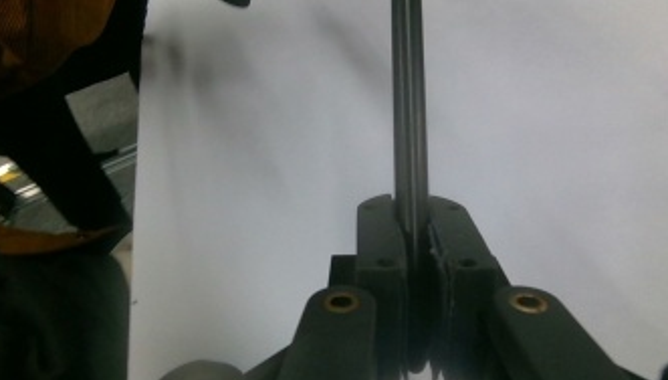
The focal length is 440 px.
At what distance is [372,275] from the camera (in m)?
0.07

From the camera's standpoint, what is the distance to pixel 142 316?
205mm

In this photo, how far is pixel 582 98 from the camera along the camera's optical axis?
0.22 metres

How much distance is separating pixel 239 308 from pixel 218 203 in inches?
2.59

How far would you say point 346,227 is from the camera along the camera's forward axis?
20.7cm

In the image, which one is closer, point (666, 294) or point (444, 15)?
point (666, 294)

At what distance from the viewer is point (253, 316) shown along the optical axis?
19.0 centimetres

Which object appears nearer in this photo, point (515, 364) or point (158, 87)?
point (515, 364)

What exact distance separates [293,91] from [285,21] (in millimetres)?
89

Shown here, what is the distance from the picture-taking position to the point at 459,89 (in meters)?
0.24

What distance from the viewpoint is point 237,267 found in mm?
209

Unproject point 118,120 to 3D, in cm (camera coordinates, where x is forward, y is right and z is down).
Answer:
(152.4, -71.6, -23.1)

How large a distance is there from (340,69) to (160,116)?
0.12 meters

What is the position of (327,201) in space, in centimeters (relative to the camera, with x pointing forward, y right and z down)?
(22.0, -0.3, 0.6)

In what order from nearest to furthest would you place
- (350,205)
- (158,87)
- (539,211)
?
(539,211), (350,205), (158,87)

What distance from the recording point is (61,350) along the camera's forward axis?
0.25 metres

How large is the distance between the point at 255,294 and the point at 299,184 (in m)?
0.06
